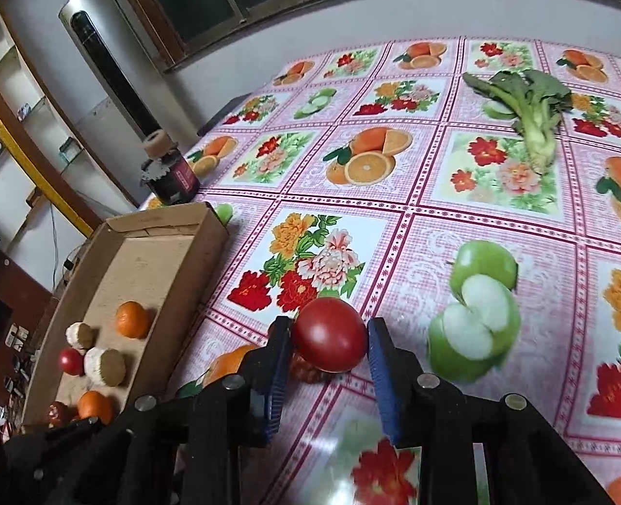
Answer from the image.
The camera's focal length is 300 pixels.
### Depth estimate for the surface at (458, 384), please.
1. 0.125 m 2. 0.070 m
1. 0.125 m

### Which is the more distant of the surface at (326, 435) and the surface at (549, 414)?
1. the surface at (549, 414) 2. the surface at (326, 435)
2. the surface at (326, 435)

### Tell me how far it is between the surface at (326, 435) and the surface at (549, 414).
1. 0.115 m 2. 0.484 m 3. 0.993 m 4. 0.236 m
1. 0.115 m

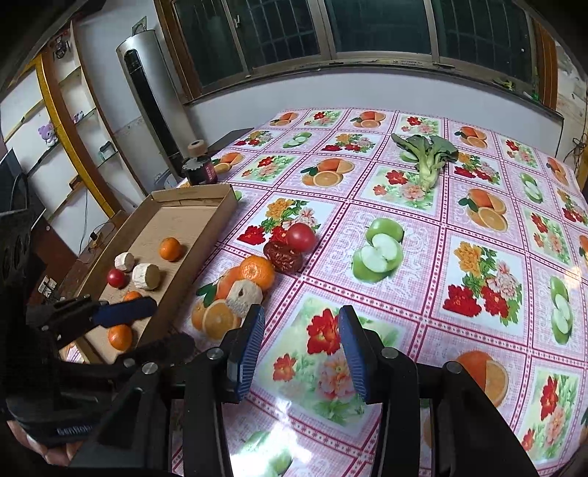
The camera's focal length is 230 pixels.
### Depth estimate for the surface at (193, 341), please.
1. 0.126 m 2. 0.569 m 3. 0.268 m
1. 0.126 m

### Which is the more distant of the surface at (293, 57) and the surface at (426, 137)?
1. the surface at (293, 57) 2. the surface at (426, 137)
1. the surface at (293, 57)

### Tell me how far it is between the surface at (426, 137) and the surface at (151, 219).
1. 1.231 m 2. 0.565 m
2. 0.565 m

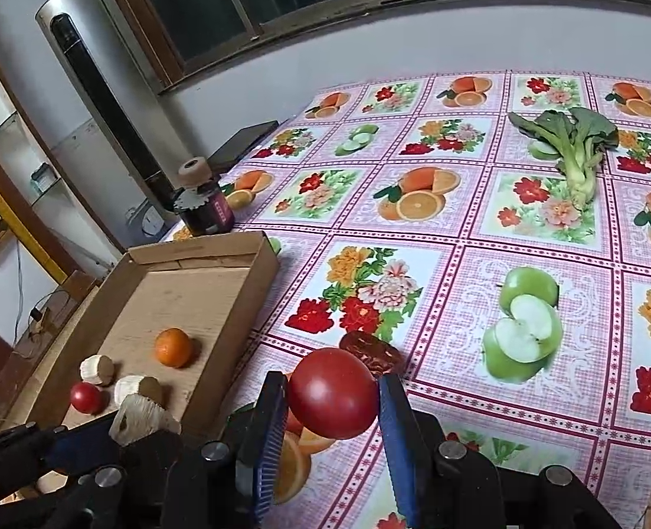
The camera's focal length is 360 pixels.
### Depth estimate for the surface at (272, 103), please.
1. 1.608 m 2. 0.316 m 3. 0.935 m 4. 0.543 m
1. 1.608 m

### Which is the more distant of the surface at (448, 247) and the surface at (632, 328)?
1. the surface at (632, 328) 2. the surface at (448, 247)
2. the surface at (448, 247)

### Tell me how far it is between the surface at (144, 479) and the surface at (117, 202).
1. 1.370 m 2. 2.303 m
2. 2.303 m

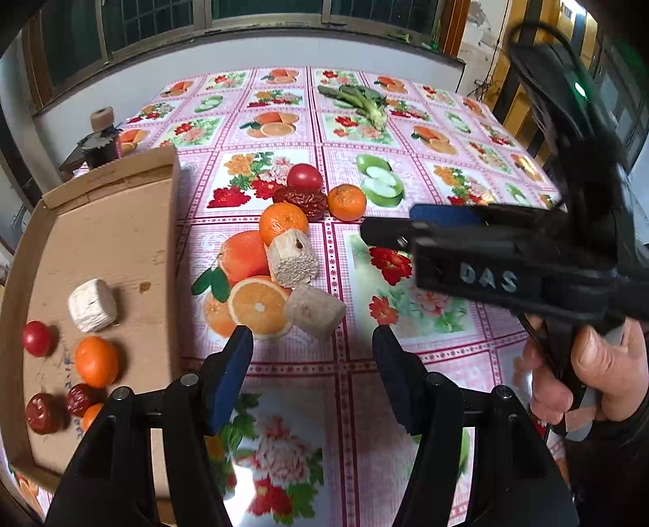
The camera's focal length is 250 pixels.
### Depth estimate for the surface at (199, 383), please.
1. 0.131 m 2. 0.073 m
2. 0.073 m

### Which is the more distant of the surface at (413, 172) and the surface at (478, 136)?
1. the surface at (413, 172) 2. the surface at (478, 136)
2. the surface at (478, 136)

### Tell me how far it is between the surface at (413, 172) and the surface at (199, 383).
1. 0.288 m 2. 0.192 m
1. 0.288 m

